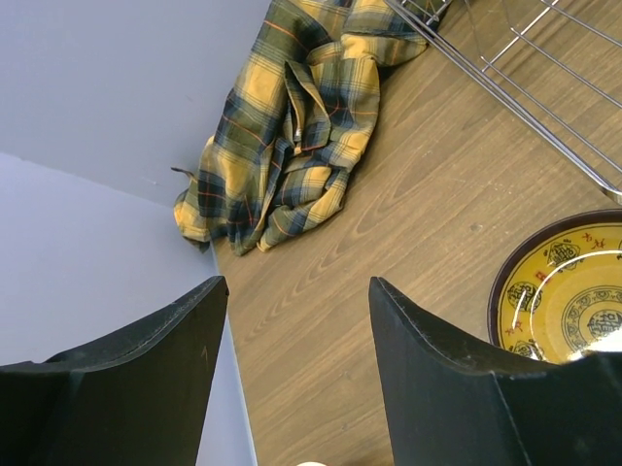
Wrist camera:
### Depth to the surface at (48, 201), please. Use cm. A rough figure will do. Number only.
55

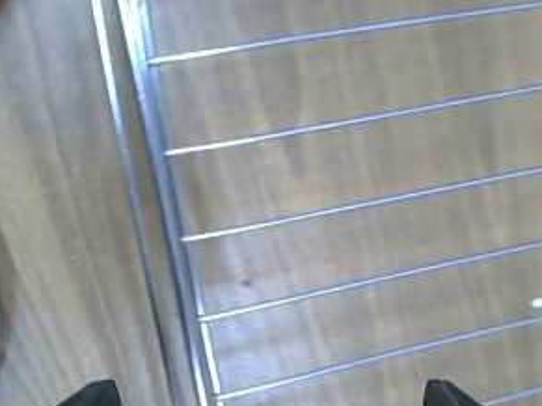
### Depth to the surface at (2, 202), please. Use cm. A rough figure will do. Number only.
27

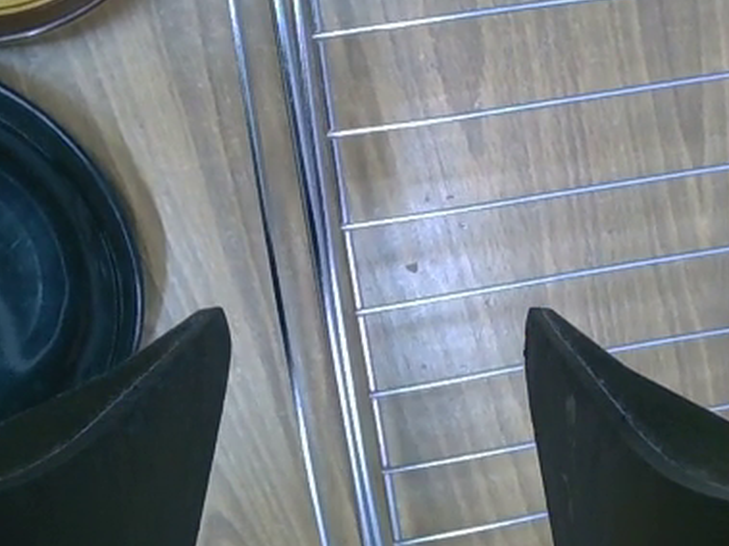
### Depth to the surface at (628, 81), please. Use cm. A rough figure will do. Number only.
26

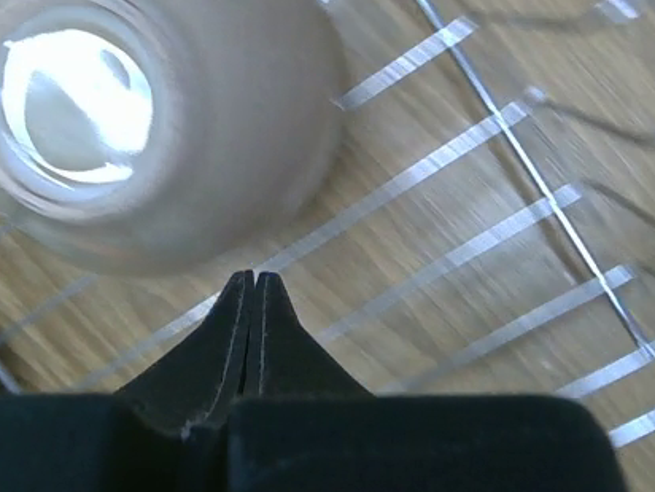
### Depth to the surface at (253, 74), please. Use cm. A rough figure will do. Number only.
15

